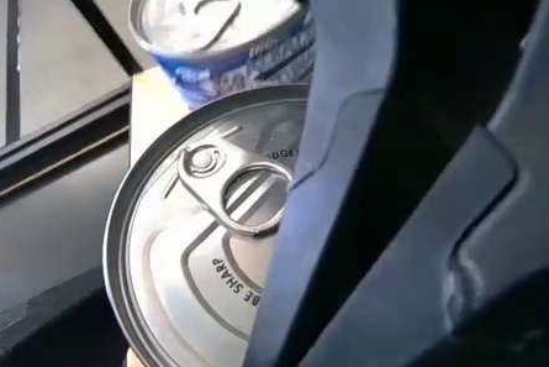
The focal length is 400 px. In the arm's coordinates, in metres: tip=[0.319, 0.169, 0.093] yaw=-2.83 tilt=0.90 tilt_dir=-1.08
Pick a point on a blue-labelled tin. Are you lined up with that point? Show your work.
Blue-labelled tin: pixel (216, 27)
Going straight down, the gripper lands at: (299, 267)
Offset right in the picture ≈ -0.030 m
Offset up in the picture ≈ 0.108 m
Picture right, in the arm's axes = (cos(yaw), sin(yaw)) = (cos(-2.83), sin(-2.83)) = (-0.952, -0.307)
Picture up, in the arm's axes = (-sin(yaw), cos(yaw)) = (0.307, -0.952)
Move = offset right · picture right + offset up · picture up = -0.030 · (-0.952, -0.307) + 0.108 · (0.307, -0.952) = (0.062, -0.094) m
Goal = tip + move = (0.319, 0.169) + (0.062, -0.094) = (0.381, 0.075) m
Length of the move = √(0.062² + (-0.094)²) = 0.113 m
Lined up (within 0.02 m)? 0.113 ≥ 0.02, so no
